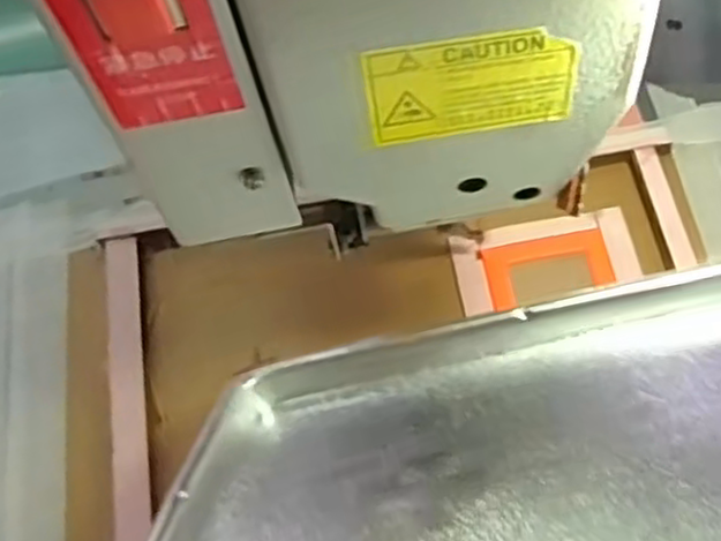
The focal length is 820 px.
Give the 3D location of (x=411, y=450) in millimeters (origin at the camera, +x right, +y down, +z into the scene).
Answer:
(20, 69, 312)

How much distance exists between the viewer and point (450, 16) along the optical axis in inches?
8.35

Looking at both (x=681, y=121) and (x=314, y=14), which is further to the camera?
(x=681, y=121)

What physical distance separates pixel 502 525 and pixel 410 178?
11.7 cm

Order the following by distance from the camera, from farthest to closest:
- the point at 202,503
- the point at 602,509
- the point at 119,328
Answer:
the point at 119,328 → the point at 202,503 → the point at 602,509

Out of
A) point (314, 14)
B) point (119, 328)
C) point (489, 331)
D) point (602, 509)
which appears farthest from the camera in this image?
point (119, 328)

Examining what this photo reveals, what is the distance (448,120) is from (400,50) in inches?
1.26

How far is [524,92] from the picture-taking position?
0.237m

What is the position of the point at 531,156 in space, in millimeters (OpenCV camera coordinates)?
(58, -39, 272)

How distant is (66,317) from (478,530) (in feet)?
0.813

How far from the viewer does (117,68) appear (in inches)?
8.71

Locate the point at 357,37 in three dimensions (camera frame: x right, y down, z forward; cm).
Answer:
(0.0, -6.0, 21.6)

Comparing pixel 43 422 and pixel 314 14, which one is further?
pixel 43 422

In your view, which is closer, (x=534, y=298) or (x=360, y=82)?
(x=360, y=82)

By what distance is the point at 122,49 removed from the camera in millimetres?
216

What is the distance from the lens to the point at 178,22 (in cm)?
21.1

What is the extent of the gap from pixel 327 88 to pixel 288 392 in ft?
0.562

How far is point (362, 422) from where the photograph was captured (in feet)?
1.110

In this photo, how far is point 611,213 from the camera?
414 millimetres

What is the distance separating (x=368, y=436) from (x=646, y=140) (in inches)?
8.85

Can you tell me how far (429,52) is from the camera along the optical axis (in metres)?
0.221

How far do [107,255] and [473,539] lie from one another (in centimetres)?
25.3

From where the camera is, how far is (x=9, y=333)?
0.422 metres
